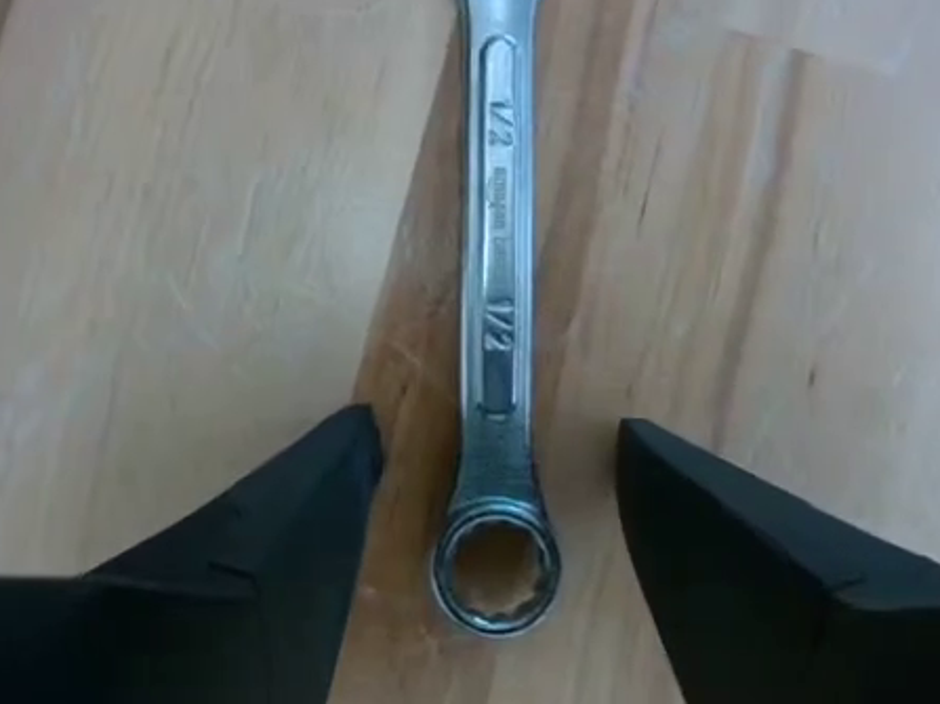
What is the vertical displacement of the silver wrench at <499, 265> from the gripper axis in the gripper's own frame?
Looks like 1.3 in up.
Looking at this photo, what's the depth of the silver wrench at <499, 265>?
That's 3.3 in.
